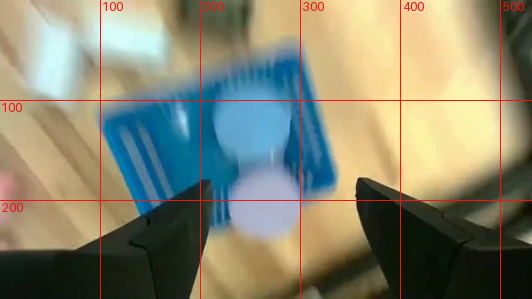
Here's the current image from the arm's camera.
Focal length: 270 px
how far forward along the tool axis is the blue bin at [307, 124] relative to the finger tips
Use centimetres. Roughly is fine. 11 cm more.
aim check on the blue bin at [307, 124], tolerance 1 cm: nope
